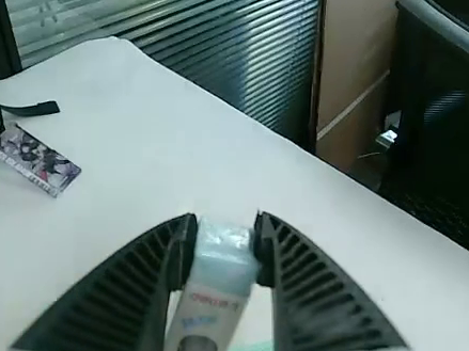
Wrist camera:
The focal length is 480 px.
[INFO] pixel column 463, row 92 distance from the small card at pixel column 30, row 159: 50 cm
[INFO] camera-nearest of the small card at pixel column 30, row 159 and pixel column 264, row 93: the small card at pixel column 30, row 159
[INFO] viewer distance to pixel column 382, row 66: 148 cm
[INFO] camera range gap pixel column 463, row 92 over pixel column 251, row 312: 8 cm
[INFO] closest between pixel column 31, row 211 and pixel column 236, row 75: pixel column 31, row 211
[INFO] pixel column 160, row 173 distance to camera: 59 cm
